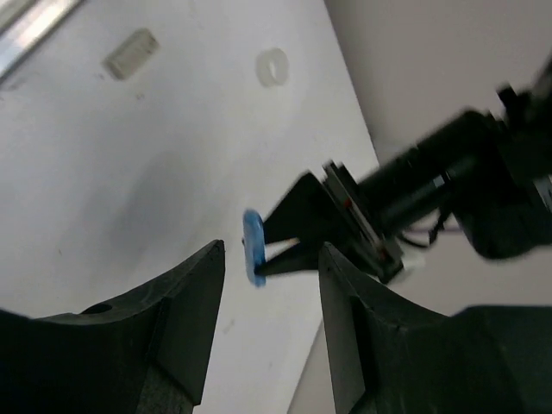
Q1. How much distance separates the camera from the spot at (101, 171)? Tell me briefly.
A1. It's 31.5 cm away.

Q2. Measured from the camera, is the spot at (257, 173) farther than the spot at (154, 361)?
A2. yes

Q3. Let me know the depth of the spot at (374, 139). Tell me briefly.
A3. It's 94.9 cm away.

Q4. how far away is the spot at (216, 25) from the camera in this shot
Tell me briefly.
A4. Looks like 40.3 cm.

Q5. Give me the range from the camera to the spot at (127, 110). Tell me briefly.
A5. The depth is 32.8 cm.

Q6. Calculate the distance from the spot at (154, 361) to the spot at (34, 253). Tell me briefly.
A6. They're about 27.6 cm apart.

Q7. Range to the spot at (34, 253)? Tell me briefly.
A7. The spot at (34, 253) sits about 28.0 cm away.

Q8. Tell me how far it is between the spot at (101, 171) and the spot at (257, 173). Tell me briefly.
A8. Roughly 23.2 cm.

